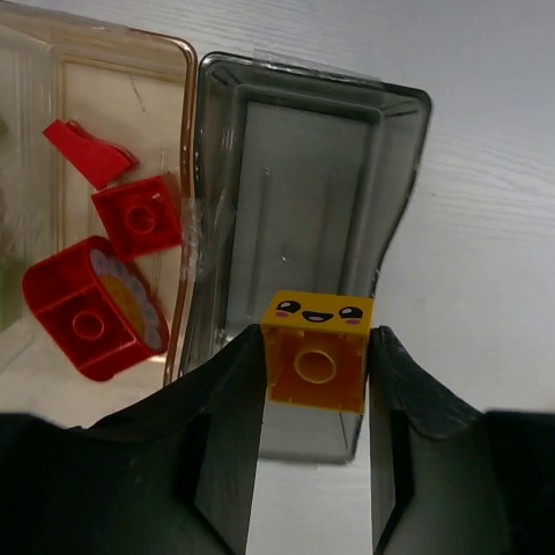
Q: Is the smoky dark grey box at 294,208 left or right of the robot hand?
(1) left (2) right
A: (1)
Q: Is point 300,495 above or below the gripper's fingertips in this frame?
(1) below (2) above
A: (1)
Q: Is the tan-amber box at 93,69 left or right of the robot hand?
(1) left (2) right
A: (1)
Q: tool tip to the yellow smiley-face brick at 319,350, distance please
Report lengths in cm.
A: 1.8 centimetres
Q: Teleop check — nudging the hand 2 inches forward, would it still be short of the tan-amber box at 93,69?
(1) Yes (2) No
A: (1)
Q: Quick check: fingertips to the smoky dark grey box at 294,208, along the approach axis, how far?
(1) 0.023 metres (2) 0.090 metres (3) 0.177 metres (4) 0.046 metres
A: (2)
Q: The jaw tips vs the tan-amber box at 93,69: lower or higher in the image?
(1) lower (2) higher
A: (1)
